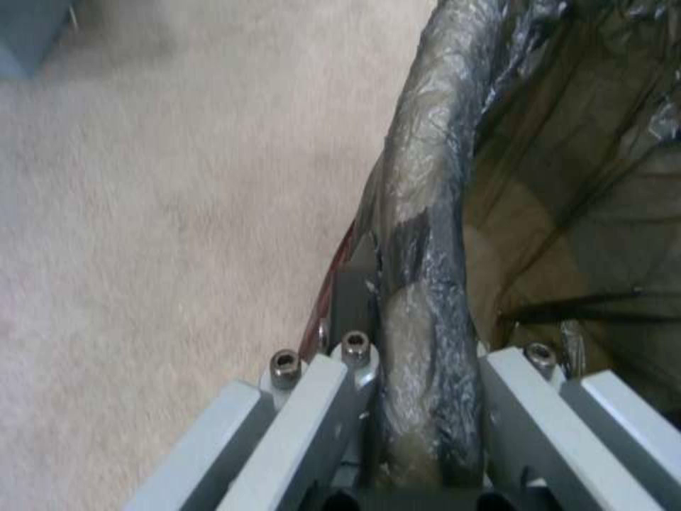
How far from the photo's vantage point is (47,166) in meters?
0.339

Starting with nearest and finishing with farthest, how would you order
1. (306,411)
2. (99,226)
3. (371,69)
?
(306,411) → (99,226) → (371,69)

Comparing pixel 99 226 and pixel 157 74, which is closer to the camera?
pixel 99 226

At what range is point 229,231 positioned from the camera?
352 mm

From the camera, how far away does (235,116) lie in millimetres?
392

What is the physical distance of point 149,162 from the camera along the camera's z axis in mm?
358

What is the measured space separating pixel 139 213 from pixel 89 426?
14.9cm

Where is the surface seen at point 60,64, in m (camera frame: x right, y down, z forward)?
(-0.305, -0.157, 0.374)

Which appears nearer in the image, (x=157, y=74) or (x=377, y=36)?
(x=157, y=74)

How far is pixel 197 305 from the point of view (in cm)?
32.5

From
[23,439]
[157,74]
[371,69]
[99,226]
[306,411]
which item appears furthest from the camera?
[371,69]

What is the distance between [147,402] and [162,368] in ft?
0.076

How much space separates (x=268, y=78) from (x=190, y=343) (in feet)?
0.813

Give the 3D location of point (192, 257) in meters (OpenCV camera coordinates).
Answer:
(-0.145, 0.000, 0.338)

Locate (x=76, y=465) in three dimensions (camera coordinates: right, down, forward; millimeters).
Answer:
(-210, 124, 273)

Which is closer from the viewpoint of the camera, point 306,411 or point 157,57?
point 306,411

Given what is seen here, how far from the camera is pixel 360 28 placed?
46.3 cm

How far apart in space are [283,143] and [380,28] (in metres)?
0.195

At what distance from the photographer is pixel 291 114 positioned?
406mm

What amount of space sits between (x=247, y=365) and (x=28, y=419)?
0.565 feet

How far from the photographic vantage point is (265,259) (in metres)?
0.350

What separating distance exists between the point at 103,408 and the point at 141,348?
0.044 metres

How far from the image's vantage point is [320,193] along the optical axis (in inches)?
14.96
